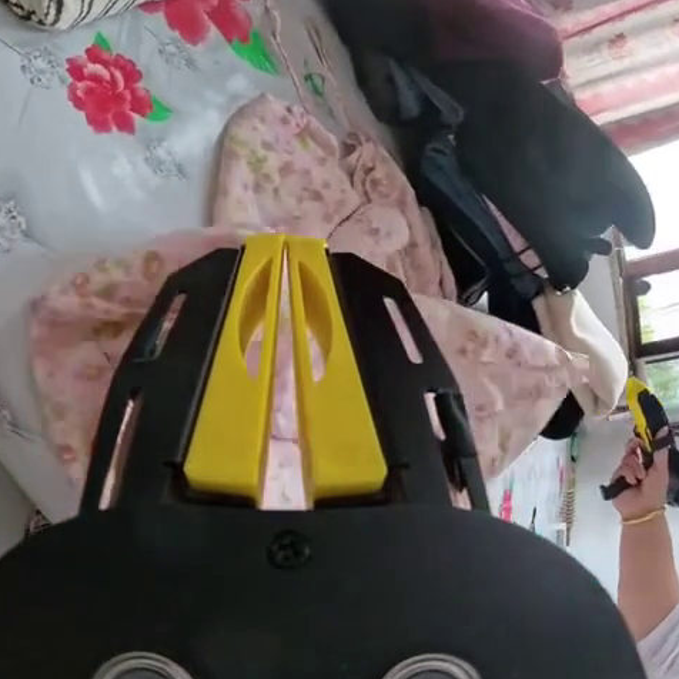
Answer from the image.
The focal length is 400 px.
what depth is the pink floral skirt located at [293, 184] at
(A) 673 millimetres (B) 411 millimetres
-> B
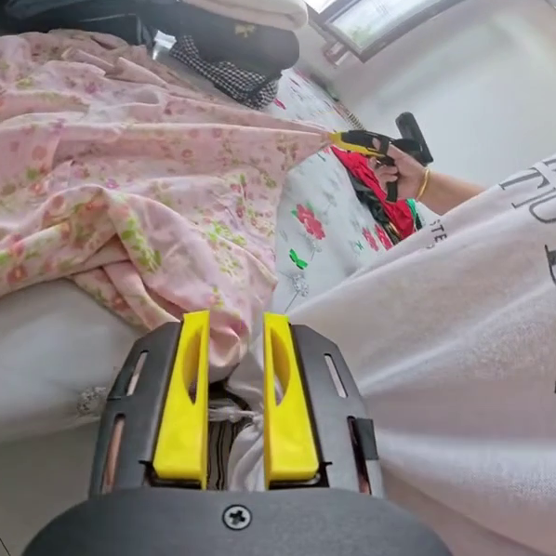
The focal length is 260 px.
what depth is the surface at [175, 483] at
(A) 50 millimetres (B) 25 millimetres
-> A
